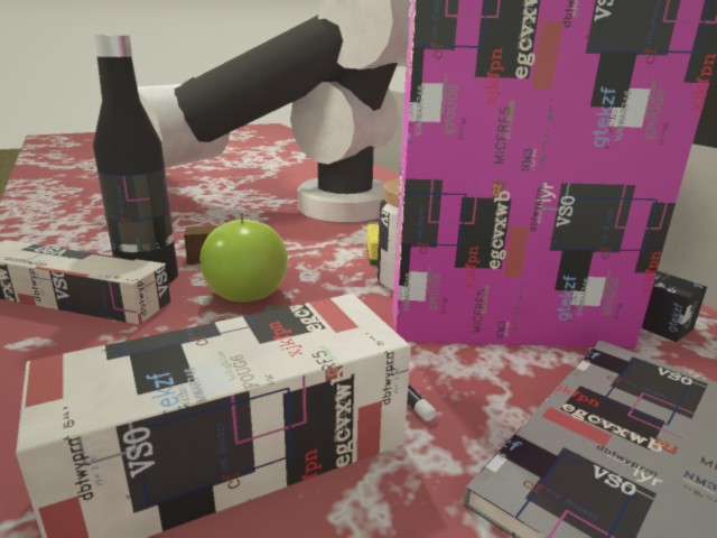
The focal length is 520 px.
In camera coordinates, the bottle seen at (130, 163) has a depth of four hundred seventy millimetres.
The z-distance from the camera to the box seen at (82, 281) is four hundred fifty-four millimetres.
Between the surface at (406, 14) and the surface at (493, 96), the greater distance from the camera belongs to the surface at (406, 14).
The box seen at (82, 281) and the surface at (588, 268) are four hundred twenty-four millimetres apart.
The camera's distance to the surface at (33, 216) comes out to seven hundred fourteen millimetres.
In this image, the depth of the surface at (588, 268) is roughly four hundred nine millimetres.
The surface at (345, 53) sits six hundred twenty-six millimetres from the camera.
